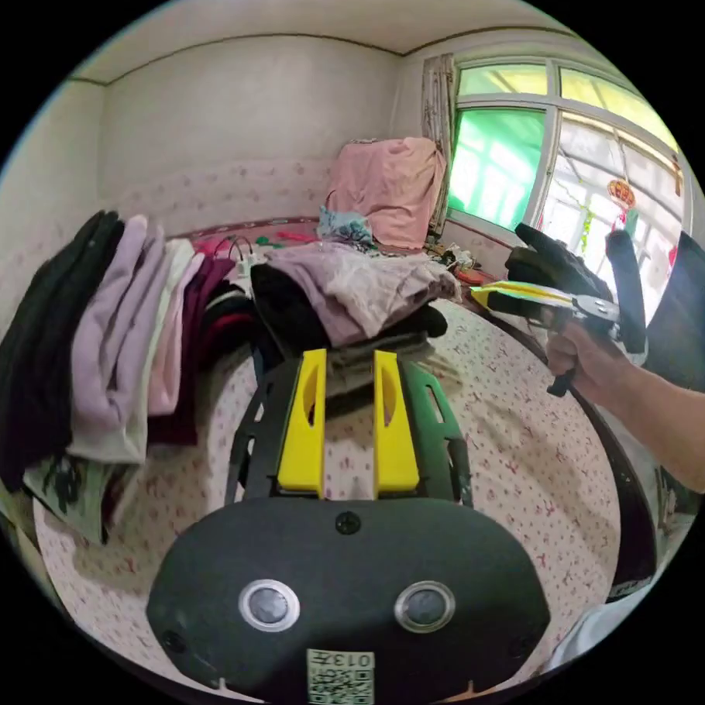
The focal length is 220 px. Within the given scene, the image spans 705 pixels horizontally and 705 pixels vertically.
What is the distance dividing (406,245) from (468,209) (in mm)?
793

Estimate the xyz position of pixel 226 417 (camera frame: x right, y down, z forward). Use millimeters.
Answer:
(-145, 75, 220)

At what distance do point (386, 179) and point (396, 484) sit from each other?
5.679 feet

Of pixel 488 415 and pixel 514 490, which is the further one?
pixel 488 415

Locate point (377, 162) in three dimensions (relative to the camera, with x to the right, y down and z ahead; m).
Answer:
(0.187, -1.379, 1.227)

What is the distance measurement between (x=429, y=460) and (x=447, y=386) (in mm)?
290

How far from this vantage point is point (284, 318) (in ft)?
0.543

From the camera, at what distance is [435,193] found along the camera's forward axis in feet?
4.287

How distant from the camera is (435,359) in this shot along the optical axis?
373 mm

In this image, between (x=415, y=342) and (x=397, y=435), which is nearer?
(x=397, y=435)

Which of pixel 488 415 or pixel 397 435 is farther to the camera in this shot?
pixel 488 415

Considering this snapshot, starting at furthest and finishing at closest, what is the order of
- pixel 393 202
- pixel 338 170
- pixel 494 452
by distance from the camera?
1. pixel 338 170
2. pixel 393 202
3. pixel 494 452

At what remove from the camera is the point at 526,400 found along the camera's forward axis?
31.4cm

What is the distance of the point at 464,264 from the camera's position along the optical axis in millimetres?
1022

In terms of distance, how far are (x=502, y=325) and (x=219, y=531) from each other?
0.665 metres

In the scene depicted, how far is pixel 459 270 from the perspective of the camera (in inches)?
38.74

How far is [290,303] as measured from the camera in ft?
0.543

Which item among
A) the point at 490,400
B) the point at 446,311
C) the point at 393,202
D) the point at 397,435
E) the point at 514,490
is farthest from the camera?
the point at 393,202

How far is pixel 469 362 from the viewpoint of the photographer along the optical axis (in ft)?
1.244

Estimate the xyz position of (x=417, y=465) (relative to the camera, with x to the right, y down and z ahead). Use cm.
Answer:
(2.2, 3.8, 6.6)

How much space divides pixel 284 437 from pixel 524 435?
0.359m

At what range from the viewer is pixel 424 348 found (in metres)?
0.269
